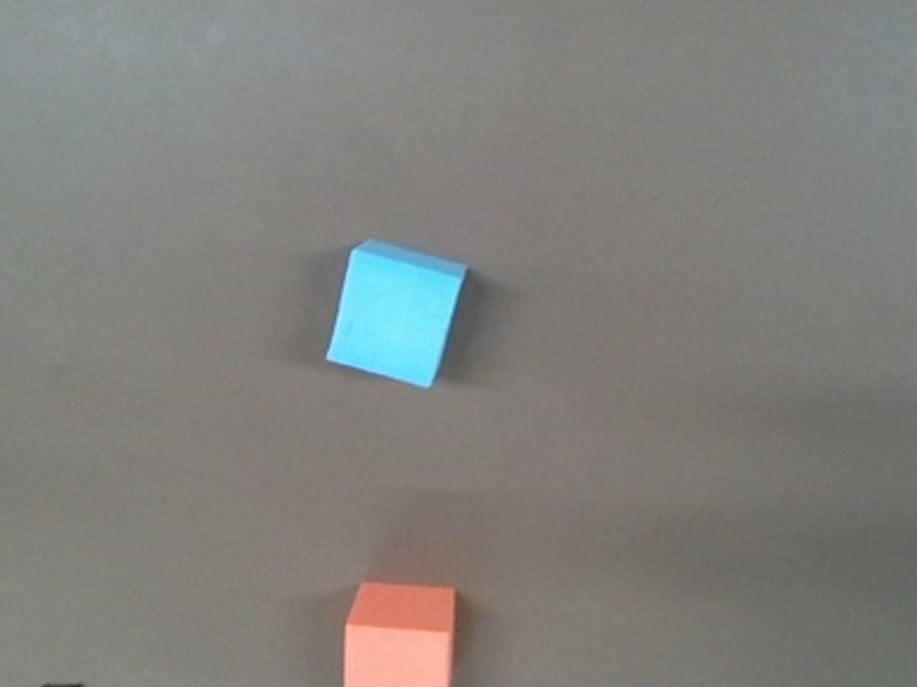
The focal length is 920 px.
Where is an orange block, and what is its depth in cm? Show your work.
Location: (399, 650)
Edge pixels: (345, 650), (454, 658)
Size in the image = sqrt((454 - 345)^2 + (658 - 650)^2) = 109 px
Actual size ≈ 6.5 cm
Distance from the camera = focal length * actual size / size in the image = 920 * 6.5 / 109 = 54.9 cm
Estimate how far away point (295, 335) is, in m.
0.554
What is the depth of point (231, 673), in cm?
61.3
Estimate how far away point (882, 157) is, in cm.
50.1
